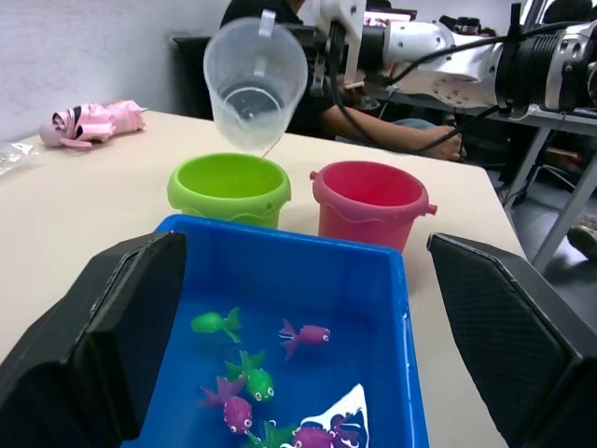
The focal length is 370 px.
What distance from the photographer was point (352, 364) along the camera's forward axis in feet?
0.89

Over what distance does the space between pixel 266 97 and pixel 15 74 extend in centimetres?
56.9

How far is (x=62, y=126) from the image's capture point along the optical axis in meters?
0.62

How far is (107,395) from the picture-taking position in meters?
0.06

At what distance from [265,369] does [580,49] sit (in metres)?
0.35

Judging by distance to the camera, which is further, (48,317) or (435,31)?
(435,31)

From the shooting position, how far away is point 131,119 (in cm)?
69.3

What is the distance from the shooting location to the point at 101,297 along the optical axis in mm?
63

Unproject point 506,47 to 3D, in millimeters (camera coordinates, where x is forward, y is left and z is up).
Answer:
(320, -190, 157)

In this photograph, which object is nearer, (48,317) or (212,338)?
(48,317)

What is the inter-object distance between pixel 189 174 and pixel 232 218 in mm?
95

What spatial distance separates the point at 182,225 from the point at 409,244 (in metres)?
0.27

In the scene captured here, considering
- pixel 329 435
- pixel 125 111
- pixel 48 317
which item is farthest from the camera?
pixel 125 111

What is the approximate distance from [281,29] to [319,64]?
54mm

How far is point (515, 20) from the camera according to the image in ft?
0.99

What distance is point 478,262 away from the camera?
78mm

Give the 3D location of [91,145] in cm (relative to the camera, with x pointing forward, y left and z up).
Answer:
(65.4, 36.3, 14.1)

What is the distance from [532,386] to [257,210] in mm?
270

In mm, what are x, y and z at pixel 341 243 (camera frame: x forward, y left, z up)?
(286, -37, -15)

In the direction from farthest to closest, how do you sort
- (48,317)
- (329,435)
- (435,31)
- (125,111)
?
(125,111) > (435,31) > (329,435) > (48,317)

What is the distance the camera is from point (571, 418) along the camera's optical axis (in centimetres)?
5.8

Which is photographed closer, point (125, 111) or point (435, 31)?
point (435, 31)

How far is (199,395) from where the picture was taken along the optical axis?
239 millimetres
